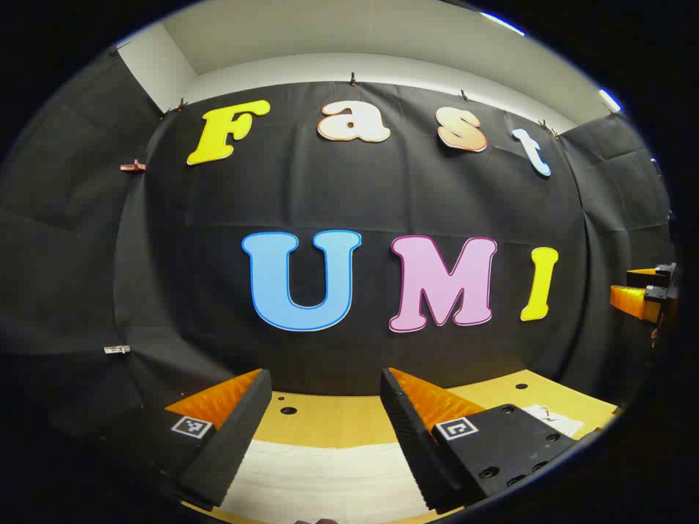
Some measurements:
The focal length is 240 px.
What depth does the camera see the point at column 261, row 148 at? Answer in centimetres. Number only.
61.3
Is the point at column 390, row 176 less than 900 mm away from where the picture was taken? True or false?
true
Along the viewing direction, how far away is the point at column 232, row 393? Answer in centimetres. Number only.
9.3
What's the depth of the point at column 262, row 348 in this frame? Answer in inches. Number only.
25.8
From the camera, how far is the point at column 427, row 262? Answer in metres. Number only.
0.645
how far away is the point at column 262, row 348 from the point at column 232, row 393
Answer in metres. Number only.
0.644
